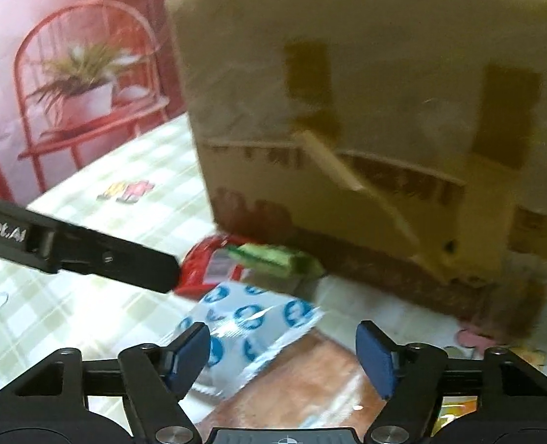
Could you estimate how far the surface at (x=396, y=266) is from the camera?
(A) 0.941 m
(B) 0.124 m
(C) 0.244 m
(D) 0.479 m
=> C
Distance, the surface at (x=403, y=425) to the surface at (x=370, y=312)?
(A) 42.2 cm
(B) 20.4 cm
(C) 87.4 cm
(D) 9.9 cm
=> B
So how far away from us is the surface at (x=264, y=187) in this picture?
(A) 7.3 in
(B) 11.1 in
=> B
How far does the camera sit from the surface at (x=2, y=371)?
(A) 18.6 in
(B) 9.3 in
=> B
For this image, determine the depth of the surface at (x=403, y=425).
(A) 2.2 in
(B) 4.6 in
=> A
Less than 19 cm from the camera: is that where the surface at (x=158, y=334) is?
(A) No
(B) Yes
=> A
